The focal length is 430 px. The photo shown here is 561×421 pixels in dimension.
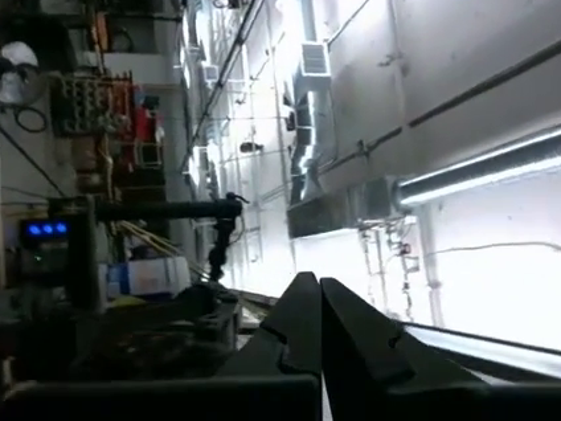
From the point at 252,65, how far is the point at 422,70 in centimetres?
274.7

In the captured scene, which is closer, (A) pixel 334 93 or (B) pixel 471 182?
(B) pixel 471 182

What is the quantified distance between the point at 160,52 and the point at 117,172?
4.889ft

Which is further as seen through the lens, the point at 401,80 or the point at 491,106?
the point at 401,80

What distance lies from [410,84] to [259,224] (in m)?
2.808

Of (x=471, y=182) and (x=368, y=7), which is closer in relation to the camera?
(x=471, y=182)

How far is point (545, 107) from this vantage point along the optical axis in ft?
7.234

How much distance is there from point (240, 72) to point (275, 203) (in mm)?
1792

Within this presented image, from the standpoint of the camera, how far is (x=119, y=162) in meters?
4.925

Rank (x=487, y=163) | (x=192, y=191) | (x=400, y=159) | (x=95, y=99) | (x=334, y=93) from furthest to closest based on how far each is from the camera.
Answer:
(x=192, y=191) → (x=95, y=99) → (x=334, y=93) → (x=400, y=159) → (x=487, y=163)

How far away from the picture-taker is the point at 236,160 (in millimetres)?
5695

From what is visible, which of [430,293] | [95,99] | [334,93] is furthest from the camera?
[95,99]

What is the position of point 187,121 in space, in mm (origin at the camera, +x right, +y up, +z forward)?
(-1156, 1107, 5358)

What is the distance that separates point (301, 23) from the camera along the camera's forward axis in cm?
405.7

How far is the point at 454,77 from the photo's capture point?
9.086 feet

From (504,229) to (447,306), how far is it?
69.1 centimetres

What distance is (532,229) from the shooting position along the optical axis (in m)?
2.266

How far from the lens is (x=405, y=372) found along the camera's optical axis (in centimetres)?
6.0

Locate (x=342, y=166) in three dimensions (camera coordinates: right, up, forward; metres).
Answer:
(0.587, 0.420, 4.088)

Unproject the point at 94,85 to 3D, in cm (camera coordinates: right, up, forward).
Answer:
(-202.9, 136.5, 470.8)

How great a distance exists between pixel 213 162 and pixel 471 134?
355.7cm

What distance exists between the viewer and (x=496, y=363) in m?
1.594

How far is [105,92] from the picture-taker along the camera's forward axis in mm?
4759
